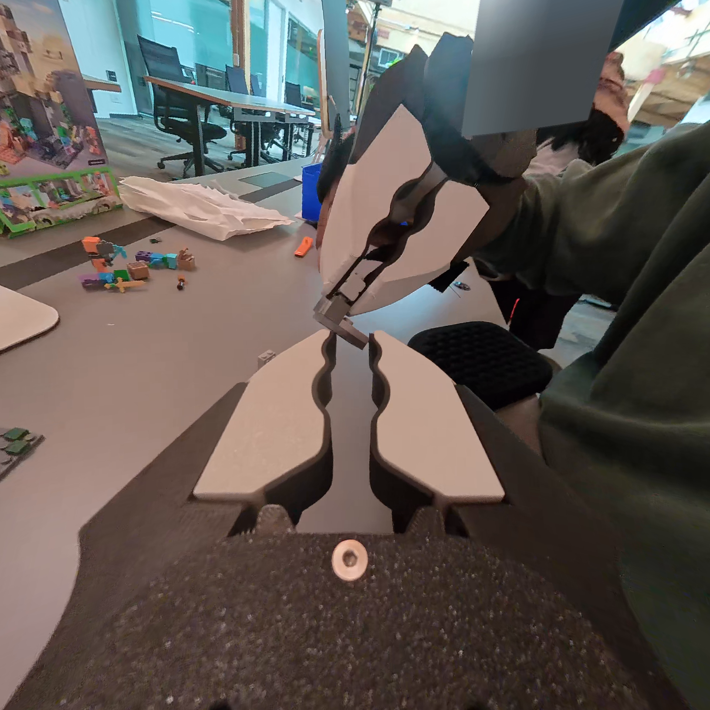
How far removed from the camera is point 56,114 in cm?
38.5

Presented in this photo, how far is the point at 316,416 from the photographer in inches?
3.22

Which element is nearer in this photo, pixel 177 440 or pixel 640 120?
pixel 177 440

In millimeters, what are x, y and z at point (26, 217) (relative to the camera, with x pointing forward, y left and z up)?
(369, 408, 170)

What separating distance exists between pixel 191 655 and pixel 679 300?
317 mm

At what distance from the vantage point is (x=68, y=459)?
0.191m

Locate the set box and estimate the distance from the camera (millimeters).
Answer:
(46,115), 375 millimeters

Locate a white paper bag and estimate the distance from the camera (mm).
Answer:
(203,207), 489 mm

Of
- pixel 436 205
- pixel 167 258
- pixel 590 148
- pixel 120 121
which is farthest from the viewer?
pixel 120 121

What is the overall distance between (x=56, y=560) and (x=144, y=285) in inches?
11.29

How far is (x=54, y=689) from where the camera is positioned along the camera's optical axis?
0.128 ft

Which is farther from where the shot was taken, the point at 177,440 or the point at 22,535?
the point at 22,535

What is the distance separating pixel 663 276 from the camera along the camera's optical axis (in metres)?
0.239

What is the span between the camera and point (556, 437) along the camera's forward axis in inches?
10.76

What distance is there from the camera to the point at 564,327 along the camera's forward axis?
2413 mm

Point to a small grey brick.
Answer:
(267,355)

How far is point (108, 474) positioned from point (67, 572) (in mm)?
52

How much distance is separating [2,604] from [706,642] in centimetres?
33.4

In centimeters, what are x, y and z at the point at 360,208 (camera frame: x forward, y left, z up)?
(12.6, -0.2, 6.2)

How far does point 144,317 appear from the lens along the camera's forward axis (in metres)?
0.308
